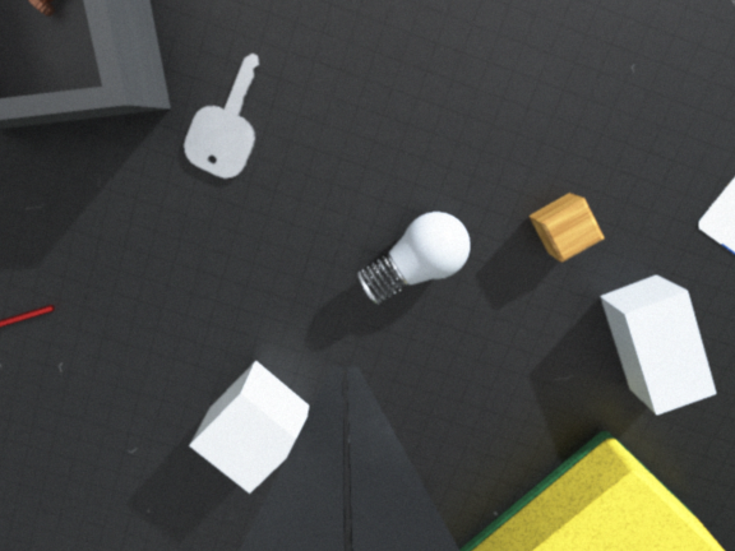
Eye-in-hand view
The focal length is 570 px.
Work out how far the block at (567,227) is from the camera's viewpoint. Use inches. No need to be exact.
9in
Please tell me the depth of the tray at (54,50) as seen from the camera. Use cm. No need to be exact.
24cm
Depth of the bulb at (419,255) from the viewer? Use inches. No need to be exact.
9in
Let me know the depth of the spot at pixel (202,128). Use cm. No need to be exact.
24cm
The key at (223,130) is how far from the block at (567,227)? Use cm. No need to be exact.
15cm
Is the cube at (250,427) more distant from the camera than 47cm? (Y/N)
N
